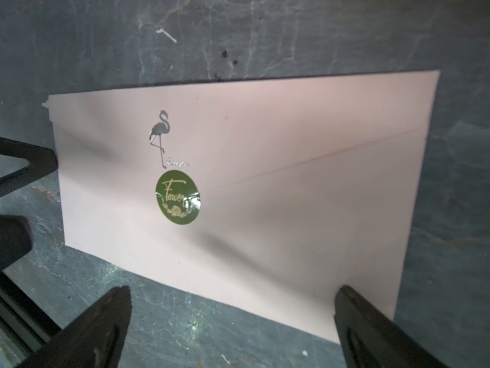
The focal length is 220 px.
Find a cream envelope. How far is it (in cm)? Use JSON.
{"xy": [303, 153], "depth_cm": 9.4}
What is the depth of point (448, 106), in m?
0.073
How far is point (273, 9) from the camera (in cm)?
9.0
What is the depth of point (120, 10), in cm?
12.1
